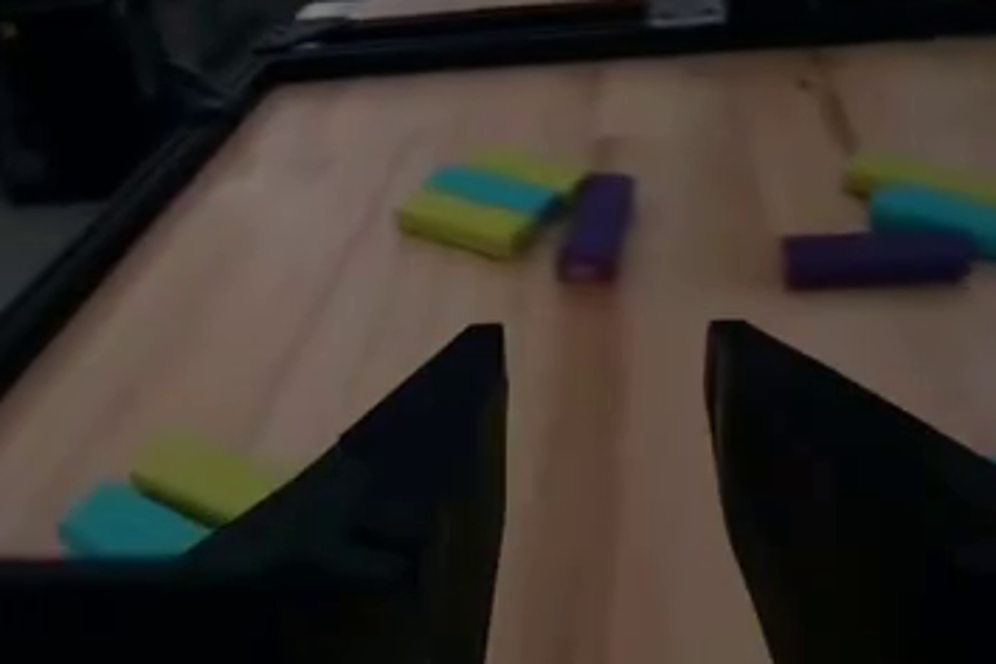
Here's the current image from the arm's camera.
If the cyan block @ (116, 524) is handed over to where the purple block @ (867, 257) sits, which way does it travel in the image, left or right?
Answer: right
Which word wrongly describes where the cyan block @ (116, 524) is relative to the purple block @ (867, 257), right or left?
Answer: right
